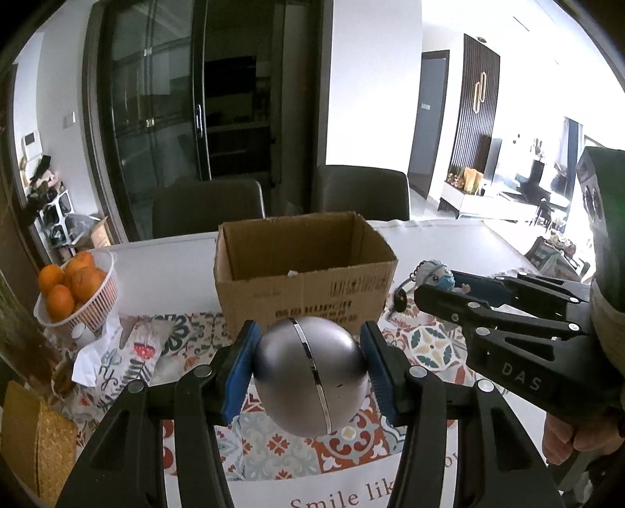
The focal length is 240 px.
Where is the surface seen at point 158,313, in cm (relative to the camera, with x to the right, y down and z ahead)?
(-29.9, 9.4, 39.9)

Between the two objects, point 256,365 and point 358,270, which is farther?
point 358,270

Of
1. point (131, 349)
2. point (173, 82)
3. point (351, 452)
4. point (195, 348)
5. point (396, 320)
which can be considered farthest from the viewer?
point (173, 82)

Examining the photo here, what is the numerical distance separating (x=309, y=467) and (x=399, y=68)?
1760mm

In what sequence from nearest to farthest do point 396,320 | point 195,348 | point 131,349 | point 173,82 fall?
point 131,349, point 195,348, point 396,320, point 173,82

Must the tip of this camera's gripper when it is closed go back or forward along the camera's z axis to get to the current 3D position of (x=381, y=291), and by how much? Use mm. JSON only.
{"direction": "forward", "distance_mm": 196}

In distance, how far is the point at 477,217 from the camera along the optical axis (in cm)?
233.4

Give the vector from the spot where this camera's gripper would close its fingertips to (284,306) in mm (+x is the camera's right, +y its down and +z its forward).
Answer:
(-32, 16, 170)

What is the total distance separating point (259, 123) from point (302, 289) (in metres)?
1.650

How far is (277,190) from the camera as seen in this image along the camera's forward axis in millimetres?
1681

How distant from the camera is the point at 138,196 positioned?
1346 millimetres

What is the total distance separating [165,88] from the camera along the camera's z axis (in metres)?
0.952

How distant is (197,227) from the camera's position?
2.171ft

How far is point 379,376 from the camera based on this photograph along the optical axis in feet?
0.271

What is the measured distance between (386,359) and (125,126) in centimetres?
180.3

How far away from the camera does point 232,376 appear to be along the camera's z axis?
2.98 inches

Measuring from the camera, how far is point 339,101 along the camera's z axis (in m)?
1.150

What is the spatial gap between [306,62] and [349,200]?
1.093 m

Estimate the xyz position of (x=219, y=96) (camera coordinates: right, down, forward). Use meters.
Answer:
(-0.641, -1.200, 1.301)

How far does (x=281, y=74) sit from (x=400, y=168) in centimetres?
102.5

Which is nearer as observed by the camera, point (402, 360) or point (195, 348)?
point (402, 360)

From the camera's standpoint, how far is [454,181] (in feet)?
7.485

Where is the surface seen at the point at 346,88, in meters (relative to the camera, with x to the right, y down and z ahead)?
(0.212, -1.022, 1.102)

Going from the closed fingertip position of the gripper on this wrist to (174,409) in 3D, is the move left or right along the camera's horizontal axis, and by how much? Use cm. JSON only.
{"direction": "left", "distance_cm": 4.1}

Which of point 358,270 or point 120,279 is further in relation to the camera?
point 120,279

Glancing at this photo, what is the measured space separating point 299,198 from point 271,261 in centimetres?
138.9

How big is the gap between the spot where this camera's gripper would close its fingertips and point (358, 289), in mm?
193
